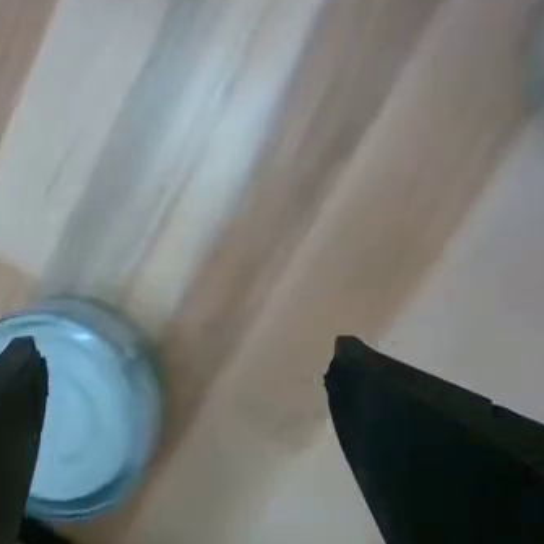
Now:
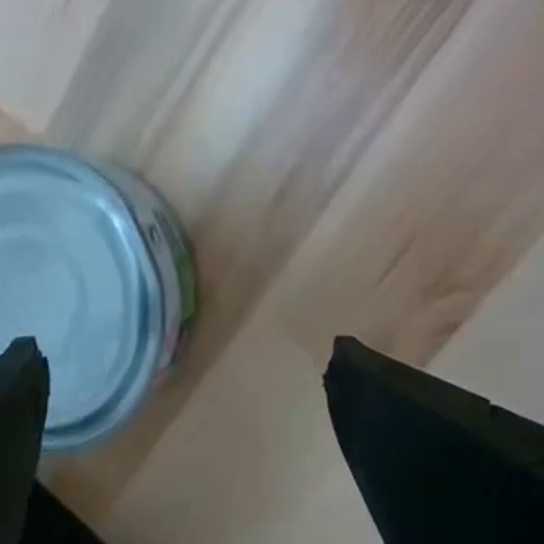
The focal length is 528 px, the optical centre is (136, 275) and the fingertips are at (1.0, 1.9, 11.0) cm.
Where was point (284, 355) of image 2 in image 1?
[234, 429]
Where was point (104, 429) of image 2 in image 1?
[103, 503]
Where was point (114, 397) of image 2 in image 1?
[109, 480]
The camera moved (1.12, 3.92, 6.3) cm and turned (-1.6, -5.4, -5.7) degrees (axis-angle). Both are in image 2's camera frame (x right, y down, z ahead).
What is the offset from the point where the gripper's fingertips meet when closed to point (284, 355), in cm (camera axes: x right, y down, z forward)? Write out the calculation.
In image 1: (234, 429)
Lens distortion: small
Without the rotation = (234, 429) rotated by (1.6, 5.4, 5.7) degrees = (270, 428)
Shift in y = 428 − 355 = 73 px
Pixels from centre = 428 − 275 = 153 px
Depth = (focal length × move down − pixels from centre × move ahead) / shift = (528 × 3.92 − 153 × 6.3) / 73 = (2069.76 − 963.9) / 73 = 1105.86 / 73 = 15.1 cm
Right of the camera = (x − centre x) × depth / focal length = (284 − 136) × 15.1 / 528 = 4.2 cm
Down from the camera = (y − centre y) × depth / focal length = (355 − 275) × 15.1 / 528 = 2.3 cm
Offset = (right, down, depth) − fingertips = (4.2, 2.3, 15.1) − (1.0, 1.9, 11.0) = (3.2, 0.4, 4.1) cm
Between the fingers? no
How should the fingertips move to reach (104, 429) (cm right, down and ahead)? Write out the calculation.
In image 1: (103, 503)
Lens distortion: small
Without the rotation = (103, 503) rotated by (1.6, 5.4, 5.7) degrees = (131, 483)
Shift in y = 483 − 429 = 54 px
Pixels from centre = 483 − 275 = 208 px
Depth = (focal length × move down − pixels from centre × move ahead) / shift = (528 × 3.92 − 208 × 6.3) / 54 = (2069.76 − 1310.4) / 54 = 759.36 / 54 = 14.1 cm
Right of the camera = (x − centre x) × depth / focal length = (104 − 136) × 14.1 / 528 = -0.9 cm
Down from the camera = (y − centre y) × depth / focal length = (429 − 275) × 14.1 / 528 = 4.1 cm
Offset = (right, down, depth) − fingertips = (-0.9, 4.1, 14.1) − (1.0, 1.9, 11.0) = (-1.9, 2.2, 3.1) cm
Between the fingers? no
